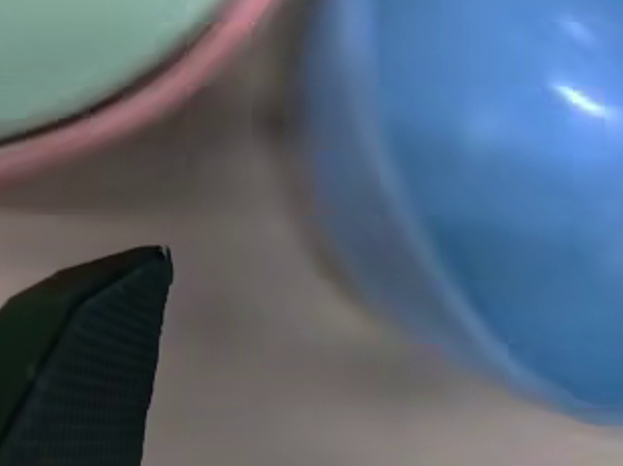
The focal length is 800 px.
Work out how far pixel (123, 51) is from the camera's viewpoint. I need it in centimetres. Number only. 11.9
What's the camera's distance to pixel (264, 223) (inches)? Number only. 7.1
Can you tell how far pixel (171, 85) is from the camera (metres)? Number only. 0.120
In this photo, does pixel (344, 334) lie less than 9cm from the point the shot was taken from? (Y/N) N
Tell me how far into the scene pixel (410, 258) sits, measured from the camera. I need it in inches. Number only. 5.2
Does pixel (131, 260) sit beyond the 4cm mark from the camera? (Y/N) Y
